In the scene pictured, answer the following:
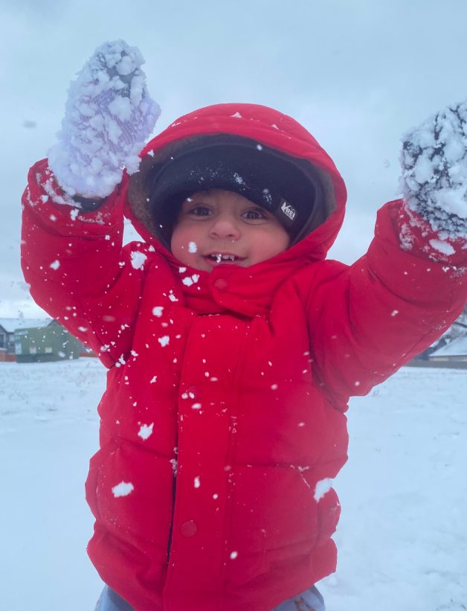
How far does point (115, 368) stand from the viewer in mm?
1595

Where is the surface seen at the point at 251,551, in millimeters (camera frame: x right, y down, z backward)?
(44, 595, -1293)

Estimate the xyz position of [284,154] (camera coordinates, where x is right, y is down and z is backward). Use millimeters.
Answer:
(155, -456, -1698)

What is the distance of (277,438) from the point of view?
1.36m

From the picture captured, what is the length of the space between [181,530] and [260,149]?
110 centimetres

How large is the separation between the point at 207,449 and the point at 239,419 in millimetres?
114

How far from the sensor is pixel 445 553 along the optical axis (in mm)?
3131

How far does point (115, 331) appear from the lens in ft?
5.02

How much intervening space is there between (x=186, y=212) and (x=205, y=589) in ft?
3.45

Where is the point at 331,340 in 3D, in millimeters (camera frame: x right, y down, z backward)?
(259, 93, -1451)

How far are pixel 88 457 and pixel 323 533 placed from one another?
12.7ft

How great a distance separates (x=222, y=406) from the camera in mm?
1366

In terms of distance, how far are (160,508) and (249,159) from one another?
1.02m

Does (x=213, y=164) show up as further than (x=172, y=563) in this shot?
Yes

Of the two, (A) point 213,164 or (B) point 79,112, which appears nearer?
(B) point 79,112

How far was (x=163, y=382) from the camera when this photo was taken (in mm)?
1429

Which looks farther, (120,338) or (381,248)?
(120,338)

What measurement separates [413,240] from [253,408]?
0.56 metres

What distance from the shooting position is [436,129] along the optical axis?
1134 millimetres

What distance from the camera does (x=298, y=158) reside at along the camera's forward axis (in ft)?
5.58

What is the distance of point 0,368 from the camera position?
63.8 ft
